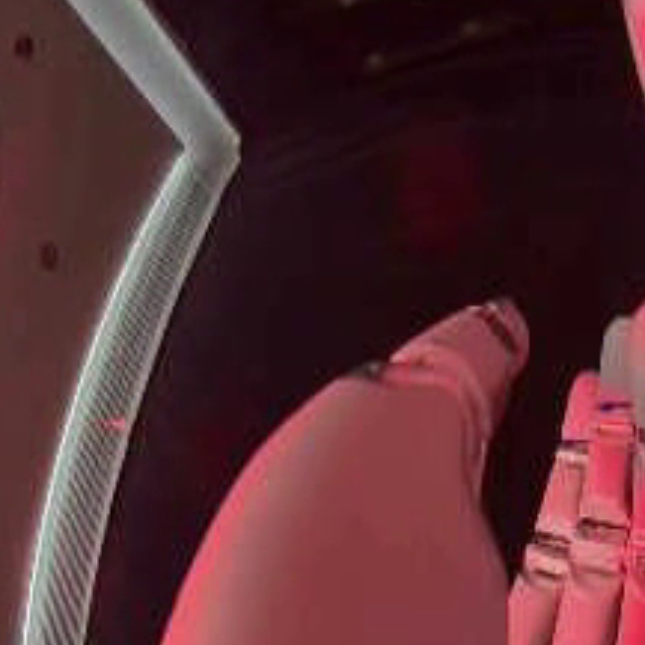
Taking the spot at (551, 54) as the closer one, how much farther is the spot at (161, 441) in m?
0.228 metres

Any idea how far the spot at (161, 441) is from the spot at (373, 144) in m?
0.920 metres

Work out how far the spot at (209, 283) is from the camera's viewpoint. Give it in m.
1.380 metres

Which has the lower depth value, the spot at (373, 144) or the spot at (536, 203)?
the spot at (536, 203)

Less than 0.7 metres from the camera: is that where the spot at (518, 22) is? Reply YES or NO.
NO

